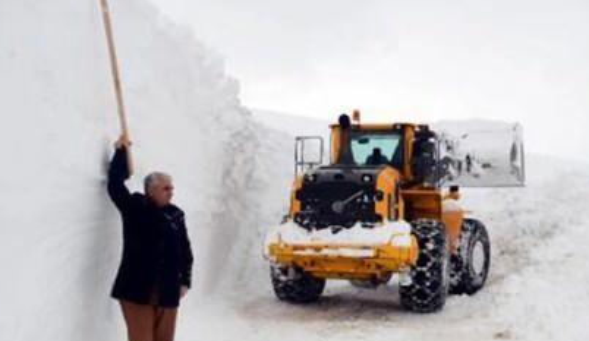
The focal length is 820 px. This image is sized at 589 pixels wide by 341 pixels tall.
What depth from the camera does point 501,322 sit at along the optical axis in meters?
9.38

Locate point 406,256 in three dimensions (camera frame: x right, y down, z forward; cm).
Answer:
(134, 104, 977)

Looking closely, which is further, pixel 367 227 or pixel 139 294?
pixel 367 227

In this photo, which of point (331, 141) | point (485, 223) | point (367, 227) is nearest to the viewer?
point (367, 227)

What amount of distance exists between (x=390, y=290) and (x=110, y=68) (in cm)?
681

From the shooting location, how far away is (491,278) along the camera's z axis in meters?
12.6

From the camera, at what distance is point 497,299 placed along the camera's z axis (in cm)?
1023

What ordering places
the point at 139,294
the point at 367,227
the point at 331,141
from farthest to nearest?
1. the point at 331,141
2. the point at 367,227
3. the point at 139,294

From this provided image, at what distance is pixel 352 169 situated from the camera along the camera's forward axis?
10.9 metres

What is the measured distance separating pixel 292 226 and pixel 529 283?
309 centimetres

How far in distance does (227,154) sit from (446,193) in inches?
132

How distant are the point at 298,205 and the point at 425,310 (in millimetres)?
2127

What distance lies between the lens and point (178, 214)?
247 inches

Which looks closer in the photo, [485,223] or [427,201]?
[427,201]

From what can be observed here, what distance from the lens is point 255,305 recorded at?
11060 millimetres

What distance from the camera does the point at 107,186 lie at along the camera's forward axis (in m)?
6.37

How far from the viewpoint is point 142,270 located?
587cm

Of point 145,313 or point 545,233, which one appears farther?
point 545,233

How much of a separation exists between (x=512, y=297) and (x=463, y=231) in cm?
228

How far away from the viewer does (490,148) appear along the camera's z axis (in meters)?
13.0

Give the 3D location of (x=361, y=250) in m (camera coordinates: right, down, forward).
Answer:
(0.81, 0.98, 9.96)

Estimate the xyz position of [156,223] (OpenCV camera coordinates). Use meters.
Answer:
(-1.01, 0.39, 6.00)

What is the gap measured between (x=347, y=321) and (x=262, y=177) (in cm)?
463
